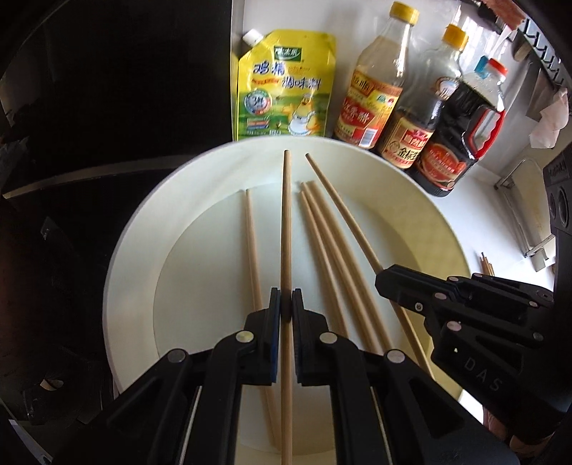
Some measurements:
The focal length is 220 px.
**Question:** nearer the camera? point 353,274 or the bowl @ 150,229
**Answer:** the bowl @ 150,229

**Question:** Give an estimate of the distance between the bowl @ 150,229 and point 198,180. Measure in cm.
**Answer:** 5.8 cm

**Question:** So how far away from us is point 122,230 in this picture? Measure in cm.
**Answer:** 20.7 cm

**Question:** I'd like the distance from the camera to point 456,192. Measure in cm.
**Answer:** 32.9 cm

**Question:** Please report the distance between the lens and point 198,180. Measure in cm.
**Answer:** 17.4 cm

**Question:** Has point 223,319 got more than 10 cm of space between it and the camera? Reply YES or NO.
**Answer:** YES

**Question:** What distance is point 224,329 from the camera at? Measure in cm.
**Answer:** 15.7 cm

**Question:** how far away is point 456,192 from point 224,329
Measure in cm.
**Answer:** 45.3 cm

